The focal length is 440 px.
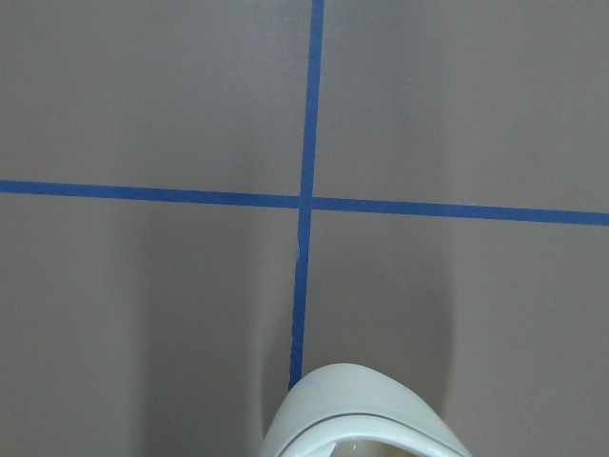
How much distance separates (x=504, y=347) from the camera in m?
0.352

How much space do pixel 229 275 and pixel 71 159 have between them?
0.159 meters

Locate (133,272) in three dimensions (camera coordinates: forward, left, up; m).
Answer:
(0.354, 0.138, -0.037)

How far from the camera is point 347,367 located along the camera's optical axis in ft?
1.090

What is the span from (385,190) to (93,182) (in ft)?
0.775

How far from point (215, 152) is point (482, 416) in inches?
11.85

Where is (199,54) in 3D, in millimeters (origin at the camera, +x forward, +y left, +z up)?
(358, 87, 140)

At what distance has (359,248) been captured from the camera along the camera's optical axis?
1.161 ft

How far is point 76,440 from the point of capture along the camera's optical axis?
1.152ft

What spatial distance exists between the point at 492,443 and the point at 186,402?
24.7 cm

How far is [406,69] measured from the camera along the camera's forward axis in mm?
357

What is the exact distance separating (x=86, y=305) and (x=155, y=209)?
9.5 centimetres

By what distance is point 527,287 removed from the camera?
13.89 inches

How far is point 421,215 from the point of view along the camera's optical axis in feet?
1.162

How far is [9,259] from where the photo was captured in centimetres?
35.5

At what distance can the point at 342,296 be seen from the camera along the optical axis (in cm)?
35.3

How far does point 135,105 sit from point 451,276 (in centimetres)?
29.0

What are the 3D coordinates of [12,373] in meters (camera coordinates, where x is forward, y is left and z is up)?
(0.353, 0.236, -0.118)
